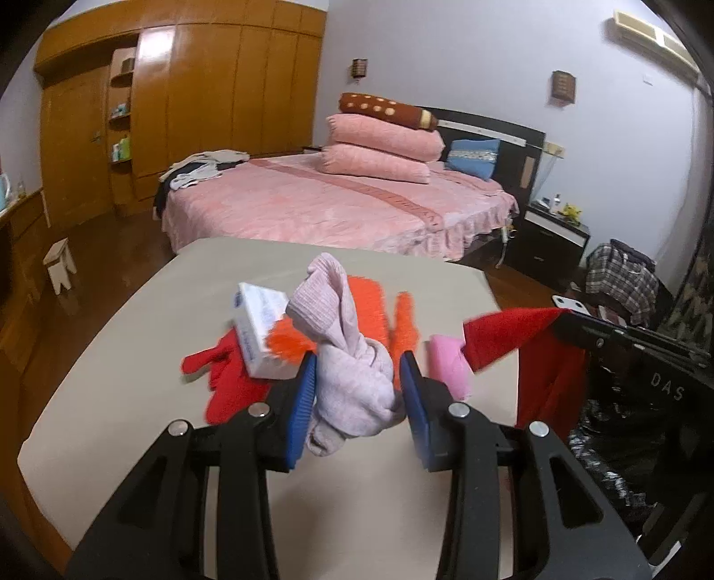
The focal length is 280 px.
What is the range offset of the spot at [234, 84] behind the white box at pixel [259, 330]?
=> Close to 192.0 cm.
Please tell me the depth of the knotted pale pink sock at pixel [343, 357] as seen from the camera.
=> It's about 10.9 cm away.
Need depth of the red glove at pixel [227, 374] from the camera.
=> 22.5 cm or so.
Where along the depth axis is the beige table at pixel [357, 513], counting from the camera?
=> 15.4 cm.
